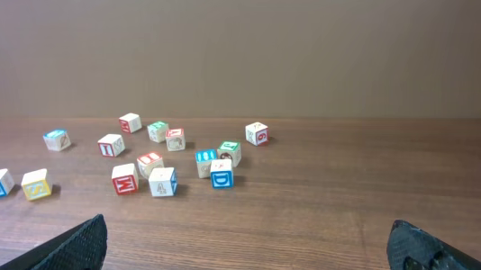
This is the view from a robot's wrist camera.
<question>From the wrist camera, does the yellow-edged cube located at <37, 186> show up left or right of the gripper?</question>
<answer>left</answer>
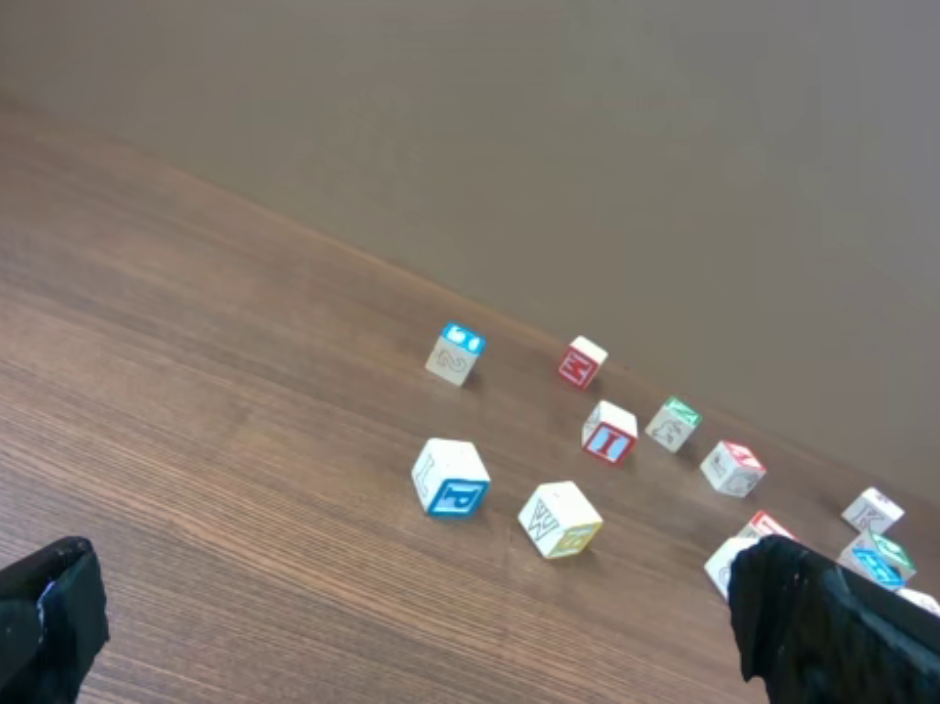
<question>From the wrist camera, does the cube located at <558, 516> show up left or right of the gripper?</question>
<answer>right</answer>
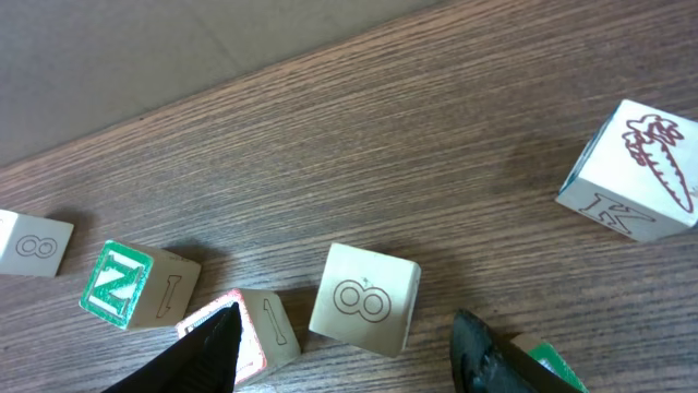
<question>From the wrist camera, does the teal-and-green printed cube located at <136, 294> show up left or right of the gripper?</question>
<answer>left</answer>
